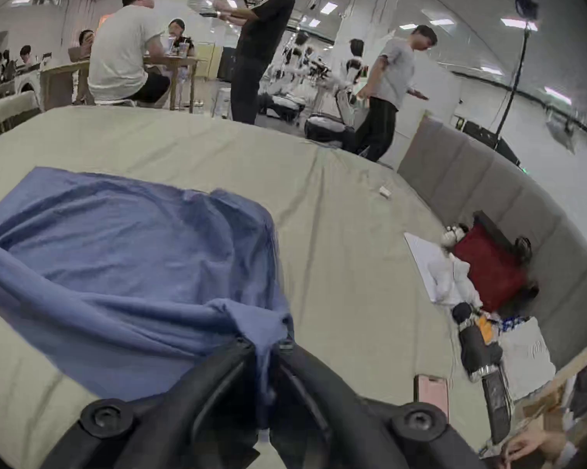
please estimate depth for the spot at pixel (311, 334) 10.5 inches
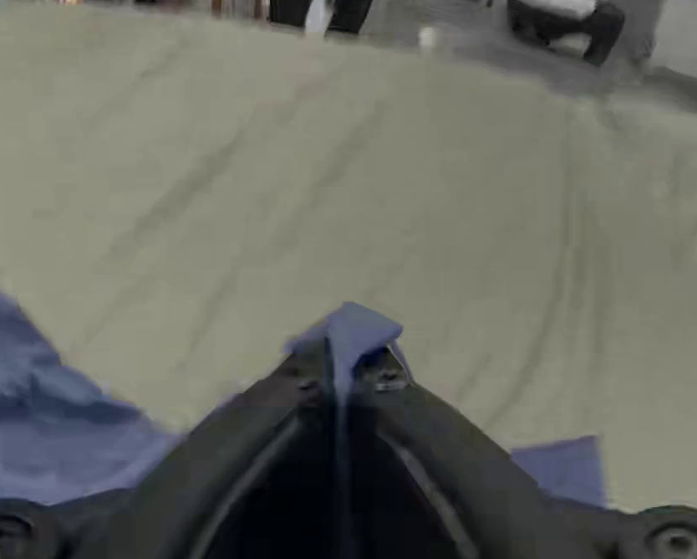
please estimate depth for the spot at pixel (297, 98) 24.6 inches
